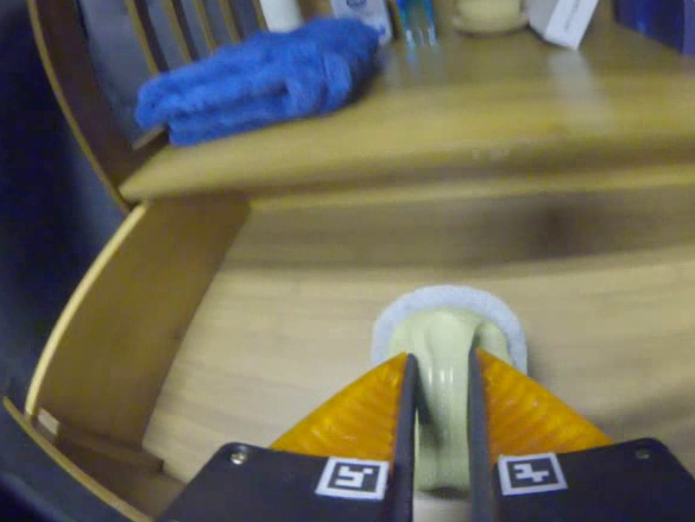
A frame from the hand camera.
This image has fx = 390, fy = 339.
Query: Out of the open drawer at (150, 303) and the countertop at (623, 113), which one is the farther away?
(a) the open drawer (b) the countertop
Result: a
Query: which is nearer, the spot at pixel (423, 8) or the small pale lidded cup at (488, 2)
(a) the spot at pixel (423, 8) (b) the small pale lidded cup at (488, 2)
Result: b
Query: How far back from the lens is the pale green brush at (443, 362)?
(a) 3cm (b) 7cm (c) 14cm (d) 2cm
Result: c
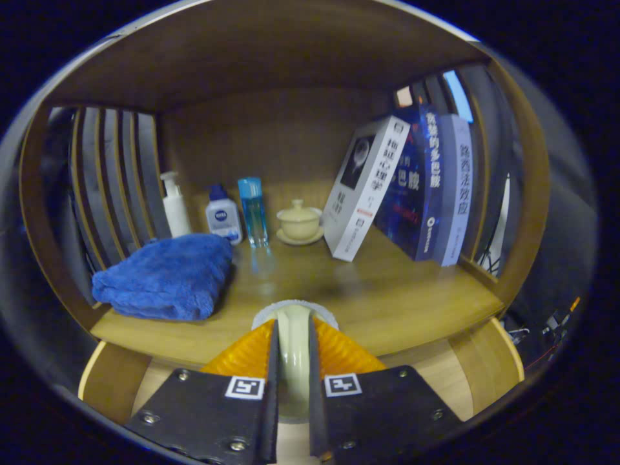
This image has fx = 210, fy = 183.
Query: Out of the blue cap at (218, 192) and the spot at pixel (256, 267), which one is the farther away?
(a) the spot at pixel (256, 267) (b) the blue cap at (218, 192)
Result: b
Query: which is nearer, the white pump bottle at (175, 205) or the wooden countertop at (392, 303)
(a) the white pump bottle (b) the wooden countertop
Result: b
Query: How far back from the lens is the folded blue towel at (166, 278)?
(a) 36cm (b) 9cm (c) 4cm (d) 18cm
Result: d
